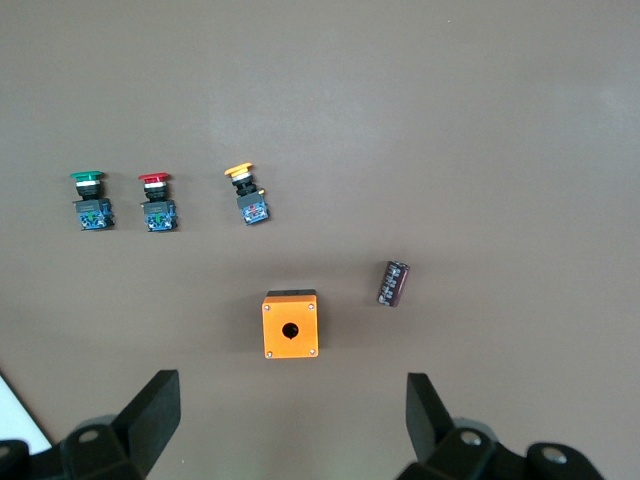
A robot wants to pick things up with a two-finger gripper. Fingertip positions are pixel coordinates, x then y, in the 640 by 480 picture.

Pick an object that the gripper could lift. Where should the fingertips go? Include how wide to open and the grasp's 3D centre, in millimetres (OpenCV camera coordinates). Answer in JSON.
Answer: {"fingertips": [[376, 277], [407, 286]], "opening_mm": 48, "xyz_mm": [101, 59, 565]}

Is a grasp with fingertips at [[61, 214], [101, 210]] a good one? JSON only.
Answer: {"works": false, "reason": "finger_hits_object"}

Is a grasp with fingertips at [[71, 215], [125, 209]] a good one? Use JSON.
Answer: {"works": true}

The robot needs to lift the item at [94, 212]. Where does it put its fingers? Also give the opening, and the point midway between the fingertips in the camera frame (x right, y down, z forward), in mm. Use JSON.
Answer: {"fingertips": [[89, 168], [100, 232]], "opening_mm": 89, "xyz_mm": [-318, -57, 538]}

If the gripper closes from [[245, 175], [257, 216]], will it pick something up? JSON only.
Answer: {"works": false, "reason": "too_narrow"}

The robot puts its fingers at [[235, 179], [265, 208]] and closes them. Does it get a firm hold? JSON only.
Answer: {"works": false, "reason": "too_narrow"}

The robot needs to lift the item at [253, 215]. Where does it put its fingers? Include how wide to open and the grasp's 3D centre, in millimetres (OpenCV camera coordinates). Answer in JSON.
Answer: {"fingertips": [[231, 200], [269, 186]], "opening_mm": 57, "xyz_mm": [-101, -67, 541]}

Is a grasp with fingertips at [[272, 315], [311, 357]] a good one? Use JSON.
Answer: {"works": false, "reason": "finger_hits_object"}

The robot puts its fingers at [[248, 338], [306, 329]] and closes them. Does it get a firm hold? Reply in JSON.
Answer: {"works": false, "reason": "finger_hits_object"}

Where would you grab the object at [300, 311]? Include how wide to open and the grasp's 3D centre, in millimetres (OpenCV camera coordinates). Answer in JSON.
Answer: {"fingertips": [[260, 323], [324, 321]], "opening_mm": 90, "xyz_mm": [-43, 113, 545]}

